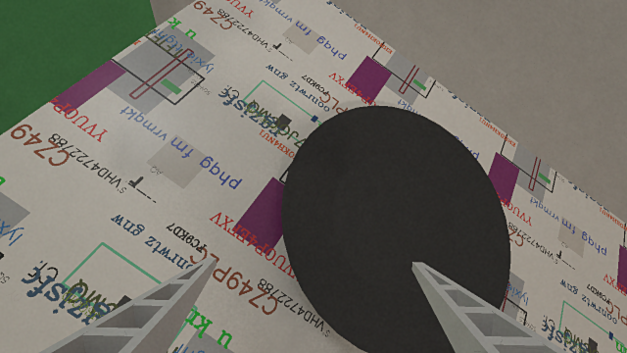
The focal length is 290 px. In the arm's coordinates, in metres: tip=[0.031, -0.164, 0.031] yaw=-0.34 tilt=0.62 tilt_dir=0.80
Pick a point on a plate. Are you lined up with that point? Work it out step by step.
Plate: pixel (387, 220)
Where the gripper would land if it went straight down: (284, 269)
Error right in the picture ~ 0.088 m
Error up in the picture ~ 0.044 m
Picture right, in the arm's axes = (cos(yaw), sin(yaw)) = (cos(-0.34), sin(-0.34)) = (0.943, -0.333)
Picture up, in the arm's axes = (-sin(yaw), cos(yaw)) = (0.333, 0.943)
Move = error right * picture right + error up * picture up = 0.088 * (0.943, -0.333) + 0.044 * (0.333, 0.943) = (0.098, 0.012) m
Target = tip + move = (0.031, -0.164) + (0.098, 0.012) = (0.129, -0.152) m
Distance to move = sqrt(0.098**2 + 0.012**2) = 0.099 m
Lined up (within 0.02 m)? 0.099 >= 0.02, so no
